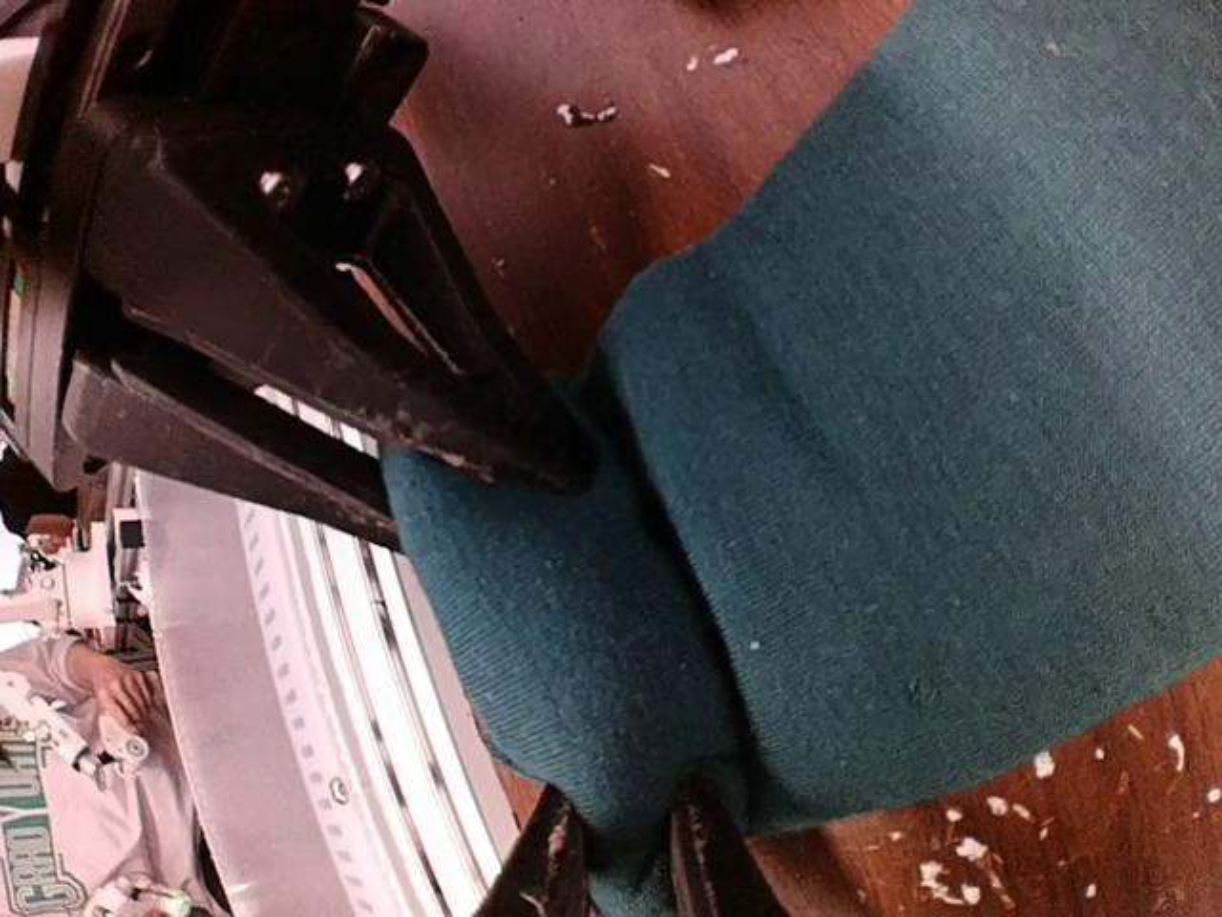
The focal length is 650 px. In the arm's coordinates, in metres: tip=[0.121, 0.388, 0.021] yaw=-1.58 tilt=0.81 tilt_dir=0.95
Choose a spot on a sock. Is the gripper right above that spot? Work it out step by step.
Sock: pixel (919, 419)
Going straight down, the gripper lands at: (644, 794)
Offset right in the picture: about 0.040 m
Offset up in the picture: about 0.058 m
Picture right, in the arm's axes = (cos(yaw), sin(yaw)) = (cos(-1.58), sin(-1.58)) = (-0.009, -1.000)
Picture up, in the arm's axes = (-sin(yaw), cos(yaw)) = (1.000, -0.009)
Move = offset right * picture right + offset up * picture up = 0.040 * (-0.009, -1.000) + 0.058 * (1.000, -0.009) = (0.058, -0.041) m
Target = tip + move = (0.121, 0.388) + (0.058, -0.041) = (0.179, 0.347) m
Length of the move = sqrt(0.058^2 + (-0.041)^2) = 0.071 m
Lined up (within 0.02 m)? 0.071 >= 0.02, so no
